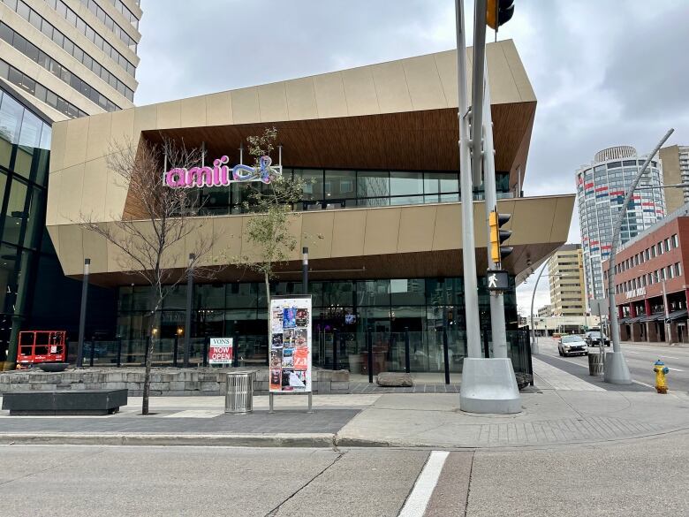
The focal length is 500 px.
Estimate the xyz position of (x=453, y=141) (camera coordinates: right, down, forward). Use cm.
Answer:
(452, -483, 2066)

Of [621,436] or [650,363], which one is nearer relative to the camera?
[621,436]

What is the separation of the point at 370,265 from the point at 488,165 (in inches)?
418

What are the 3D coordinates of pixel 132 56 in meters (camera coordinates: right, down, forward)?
(-24.35, -23.18, 57.12)

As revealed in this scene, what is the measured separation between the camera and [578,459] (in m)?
6.93

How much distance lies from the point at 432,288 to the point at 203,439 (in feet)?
55.9

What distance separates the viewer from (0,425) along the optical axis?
406 inches

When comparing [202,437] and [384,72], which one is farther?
[384,72]

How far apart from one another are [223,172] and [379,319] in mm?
9959

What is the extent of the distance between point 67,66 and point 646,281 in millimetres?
76533

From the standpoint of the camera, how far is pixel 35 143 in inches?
1077

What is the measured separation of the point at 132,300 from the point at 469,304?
64.6ft

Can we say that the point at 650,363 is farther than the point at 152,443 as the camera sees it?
Yes

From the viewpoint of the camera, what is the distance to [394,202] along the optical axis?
880 inches

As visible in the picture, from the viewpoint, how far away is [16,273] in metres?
26.0

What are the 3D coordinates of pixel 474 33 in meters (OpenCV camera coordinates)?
(2.12, -3.66, 8.11)

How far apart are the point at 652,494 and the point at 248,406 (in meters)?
8.50

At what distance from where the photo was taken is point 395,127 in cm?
1961

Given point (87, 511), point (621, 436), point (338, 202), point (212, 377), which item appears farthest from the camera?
point (338, 202)

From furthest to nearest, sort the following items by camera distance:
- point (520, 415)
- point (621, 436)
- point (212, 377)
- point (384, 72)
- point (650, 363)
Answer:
point (650, 363) → point (384, 72) → point (212, 377) → point (520, 415) → point (621, 436)

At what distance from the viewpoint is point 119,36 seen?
180 ft

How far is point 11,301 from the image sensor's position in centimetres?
2586

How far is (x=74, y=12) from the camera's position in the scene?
4712 centimetres
